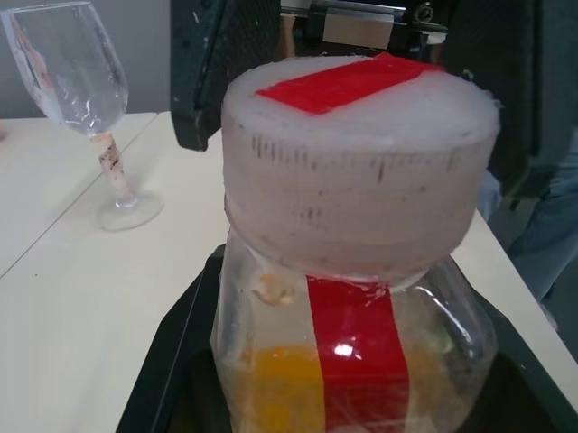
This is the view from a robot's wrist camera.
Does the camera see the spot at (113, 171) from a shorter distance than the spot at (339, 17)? no
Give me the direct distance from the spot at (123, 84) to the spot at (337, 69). 28.3cm
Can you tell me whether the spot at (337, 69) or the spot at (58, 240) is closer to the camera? the spot at (337, 69)
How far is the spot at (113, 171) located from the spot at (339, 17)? 30.1cm
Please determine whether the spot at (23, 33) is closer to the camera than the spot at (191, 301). no
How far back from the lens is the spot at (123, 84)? 29.0cm
